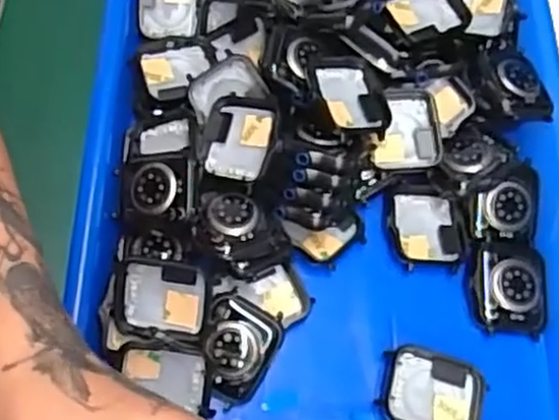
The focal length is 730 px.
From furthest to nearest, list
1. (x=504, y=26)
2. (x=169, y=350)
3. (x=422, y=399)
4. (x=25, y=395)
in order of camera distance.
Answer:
(x=504, y=26) > (x=422, y=399) > (x=169, y=350) > (x=25, y=395)

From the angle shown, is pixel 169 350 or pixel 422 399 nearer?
pixel 169 350

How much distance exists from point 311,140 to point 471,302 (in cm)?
11.1

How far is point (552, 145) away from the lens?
0.400m

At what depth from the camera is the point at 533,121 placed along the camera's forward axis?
39.8 centimetres

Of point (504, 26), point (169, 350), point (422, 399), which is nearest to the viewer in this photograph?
point (169, 350)

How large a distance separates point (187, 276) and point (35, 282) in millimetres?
79

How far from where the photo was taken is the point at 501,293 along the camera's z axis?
1.225ft

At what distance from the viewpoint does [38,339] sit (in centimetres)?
24.8

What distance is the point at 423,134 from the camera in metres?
0.386

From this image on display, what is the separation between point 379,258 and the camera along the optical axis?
14.88 inches

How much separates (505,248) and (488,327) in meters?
0.041

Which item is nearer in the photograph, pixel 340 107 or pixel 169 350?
pixel 169 350

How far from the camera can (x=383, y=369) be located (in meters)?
0.358

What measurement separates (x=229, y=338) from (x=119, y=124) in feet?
0.413

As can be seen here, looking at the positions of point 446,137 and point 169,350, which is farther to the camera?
point 446,137

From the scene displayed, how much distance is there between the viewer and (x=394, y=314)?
368 mm

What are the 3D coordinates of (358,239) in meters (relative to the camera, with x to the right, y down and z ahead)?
(0.038, 0.014, 0.377)

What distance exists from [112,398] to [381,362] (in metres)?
0.160

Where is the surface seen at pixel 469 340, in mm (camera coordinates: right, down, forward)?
(89, 62, 372)

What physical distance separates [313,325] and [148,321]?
0.079 meters

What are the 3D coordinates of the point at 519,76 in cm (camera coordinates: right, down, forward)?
(12.3, -7.0, 40.1)

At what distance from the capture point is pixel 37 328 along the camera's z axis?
0.250 m
